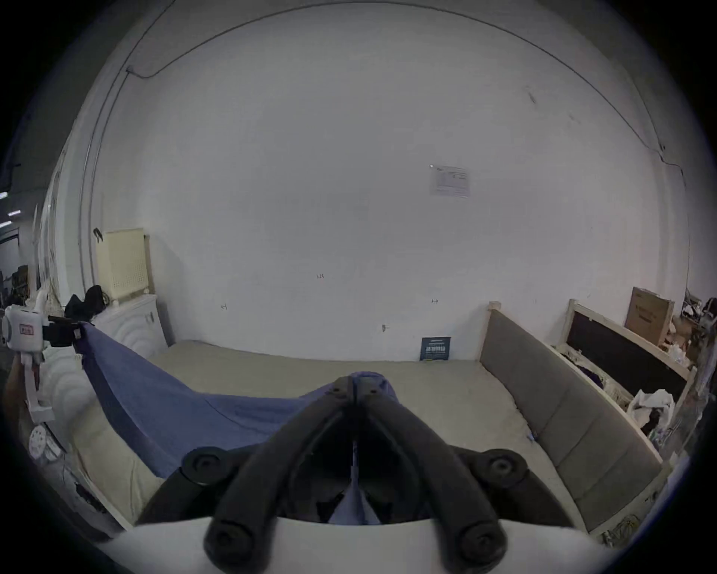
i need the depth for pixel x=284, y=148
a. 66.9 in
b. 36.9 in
b

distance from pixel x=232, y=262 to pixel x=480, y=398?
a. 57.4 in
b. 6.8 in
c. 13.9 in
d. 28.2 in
a

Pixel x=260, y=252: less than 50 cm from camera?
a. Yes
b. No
b

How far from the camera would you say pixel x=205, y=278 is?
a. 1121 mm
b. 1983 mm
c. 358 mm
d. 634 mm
a

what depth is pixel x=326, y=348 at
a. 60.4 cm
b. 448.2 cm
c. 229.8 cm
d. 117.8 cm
d

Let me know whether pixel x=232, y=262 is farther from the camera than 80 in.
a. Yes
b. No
b

